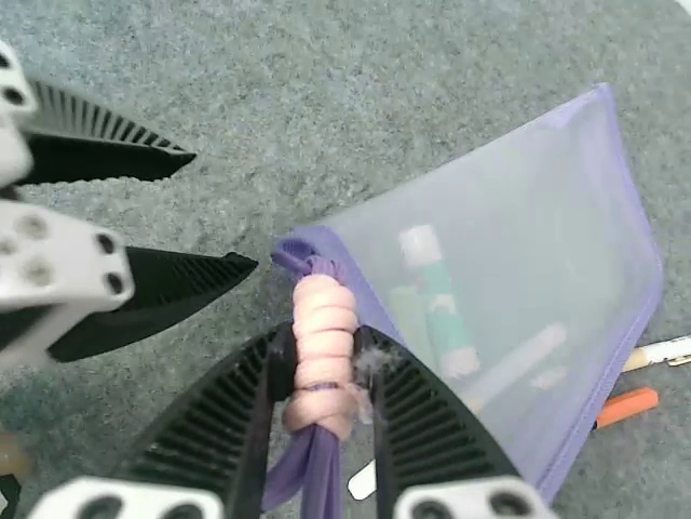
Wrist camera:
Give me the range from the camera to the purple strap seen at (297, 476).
Approx. 4.4 inches

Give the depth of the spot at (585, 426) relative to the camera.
Approx. 10.2 inches

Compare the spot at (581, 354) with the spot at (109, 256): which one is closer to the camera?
The spot at (109, 256)

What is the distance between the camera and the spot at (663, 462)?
Approx. 10.3 inches

